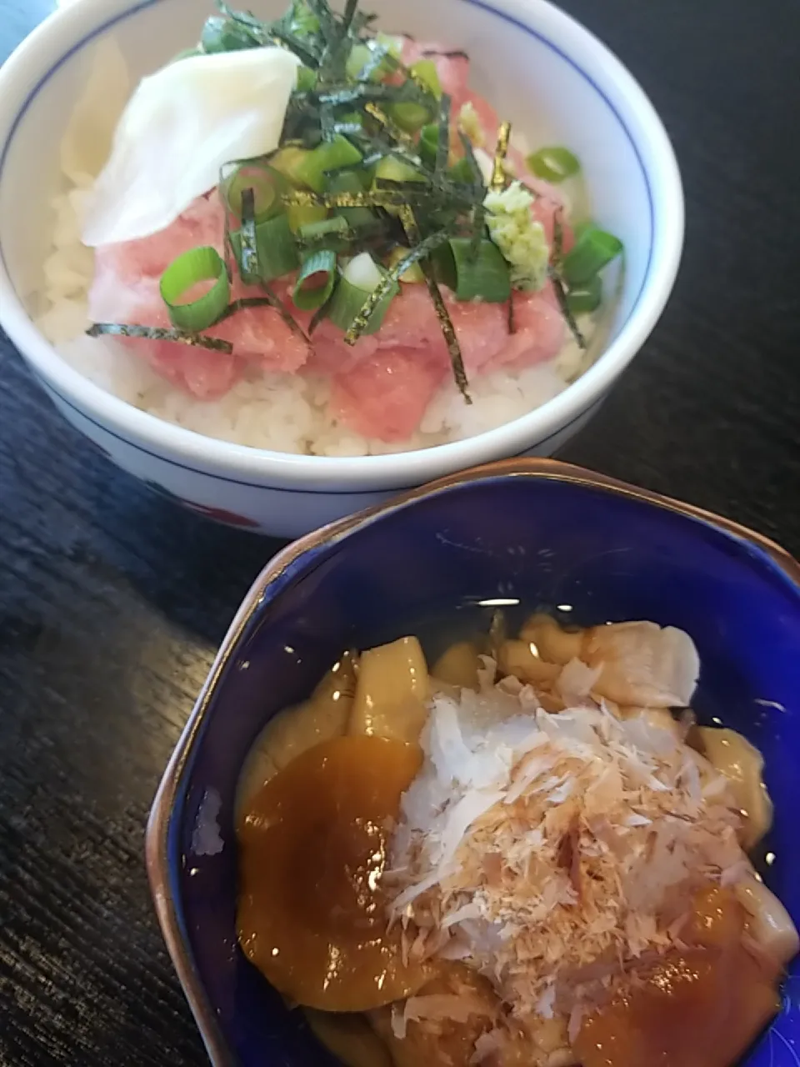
grip width for the green onion ring at pixel (190, 278) - 1.1 centimetres
the brown mushroom slice at pixel (327, 875) longest visible dimension - 4.0 centimetres
